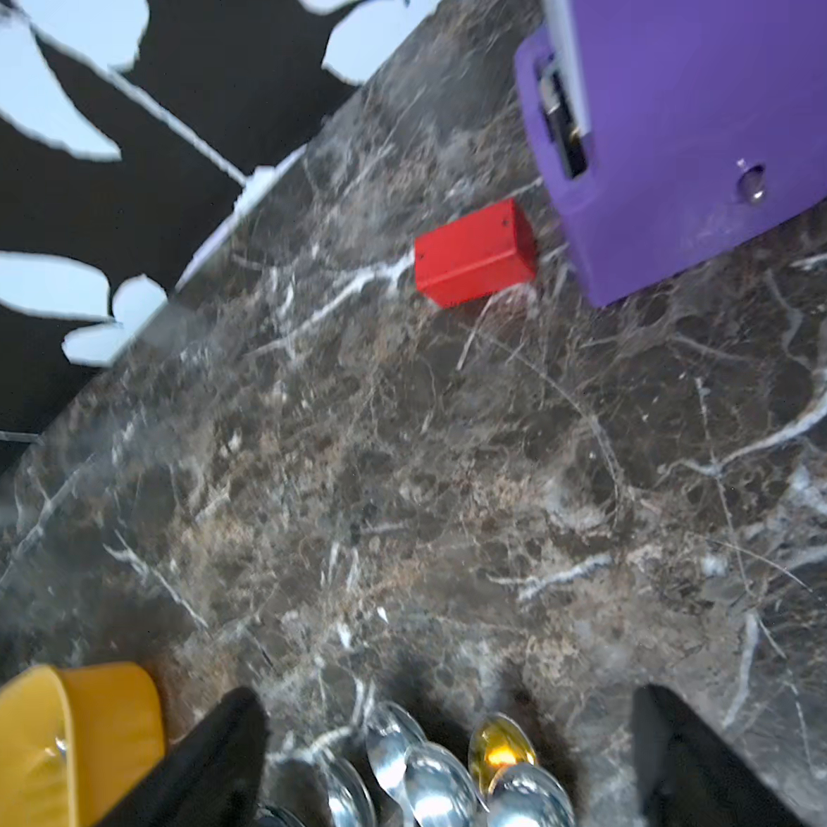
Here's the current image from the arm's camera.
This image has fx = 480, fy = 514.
<question>The small red block seen at (476, 256) left of the gripper? Return JSON.</question>
<answer>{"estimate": false}</answer>
<question>Please estimate the fingertips' distance from the purple stand seen at (720, 86). I need it in m. Return JSON.</question>
<answer>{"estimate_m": 0.172}</answer>
<question>How far is it from the fingertips to the shiny steel spoon seen at (444, 799)? I need it in m. Return JSON.</question>
<answer>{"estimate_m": 0.161}</answer>
<question>For the small red block seen at (476, 256), give the up-or-down offset from the gripper's boresight in the wrist image. I need it in m. Return JSON. Positive means up.</question>
<answer>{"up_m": 0.056}</answer>
<question>From the fingertips, how far forward (along the gripper axis) is the small red block seen at (476, 256)? I need it in m. Return JSON.</question>
<answer>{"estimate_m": 0.186}</answer>
